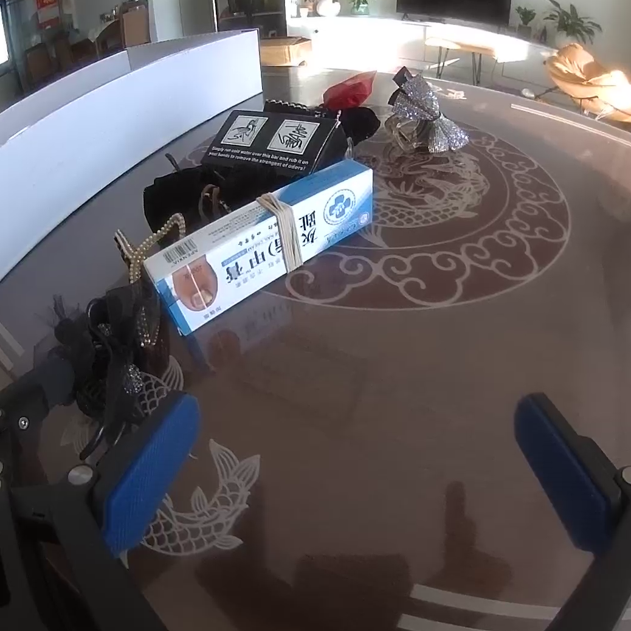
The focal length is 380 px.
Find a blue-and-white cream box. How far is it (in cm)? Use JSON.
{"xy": [264, 243], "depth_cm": 19.4}
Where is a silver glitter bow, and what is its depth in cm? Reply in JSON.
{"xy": [422, 115], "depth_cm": 30.4}
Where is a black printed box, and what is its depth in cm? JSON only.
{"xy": [270, 143], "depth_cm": 25.6}
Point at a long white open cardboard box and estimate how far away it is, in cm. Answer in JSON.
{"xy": [63, 173], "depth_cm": 25.4}
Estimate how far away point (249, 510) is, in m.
0.127
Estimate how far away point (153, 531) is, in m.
0.115
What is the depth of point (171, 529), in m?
0.117
